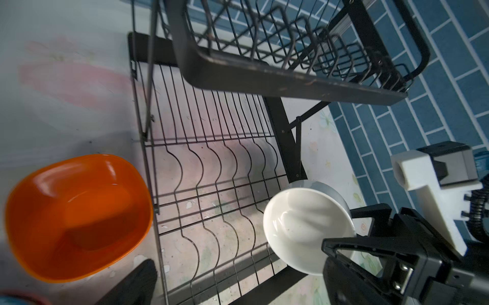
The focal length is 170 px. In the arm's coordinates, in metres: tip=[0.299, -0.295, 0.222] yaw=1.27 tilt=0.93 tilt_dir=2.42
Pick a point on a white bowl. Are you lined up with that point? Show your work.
White bowl: pixel (304, 232)
Where the gripper would land if lowered straight down: (175, 242)
Gap right in the image ≈ 0.159 m
Gap up in the image ≈ 0.014 m
Image right, in the arm's axes = (cos(yaw), sin(yaw)) = (cos(1.27), sin(1.27)) = (0.296, 0.955)
Image up, in the arm's axes = (-sin(yaw), cos(yaw)) = (-0.955, 0.296)
Move = gap right × image right + gap up × image up = 0.159 × (0.296, 0.955) + 0.014 × (-0.955, 0.296) = (0.034, 0.156) m
Goal = tip + move = (0.299, -0.295) + (0.034, 0.156) = (0.333, -0.139) m
Length of the move = √(0.034² + 0.156²) = 0.160 m
Lined up (within 0.02 m)? 0.160 ≥ 0.02, so no
